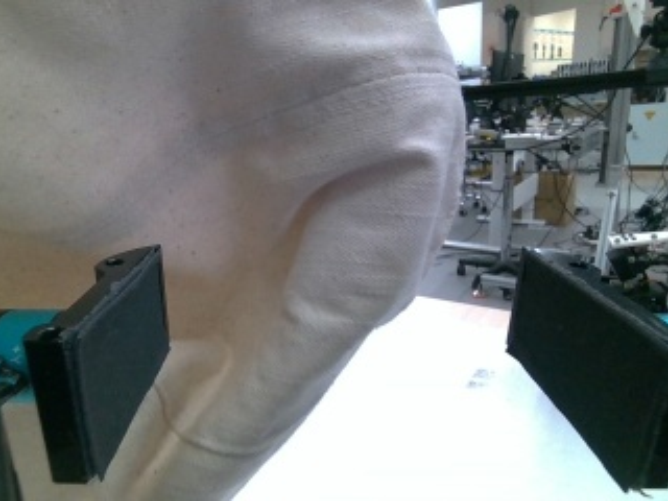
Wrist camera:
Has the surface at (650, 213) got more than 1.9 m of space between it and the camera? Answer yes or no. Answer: yes
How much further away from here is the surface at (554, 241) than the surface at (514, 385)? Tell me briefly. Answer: by 2.62 m
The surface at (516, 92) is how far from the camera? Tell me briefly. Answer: 1.23 m.
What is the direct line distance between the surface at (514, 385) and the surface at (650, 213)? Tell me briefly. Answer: About 3.02 m.
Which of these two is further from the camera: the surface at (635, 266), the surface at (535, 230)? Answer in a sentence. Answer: The surface at (535, 230) sits farther back.
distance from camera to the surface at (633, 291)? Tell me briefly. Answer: Around 0.50 m.
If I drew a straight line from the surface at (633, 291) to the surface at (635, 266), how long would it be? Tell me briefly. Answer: Around 0.03 m.
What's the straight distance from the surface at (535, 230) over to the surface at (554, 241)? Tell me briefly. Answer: Around 0.30 m, point to point.
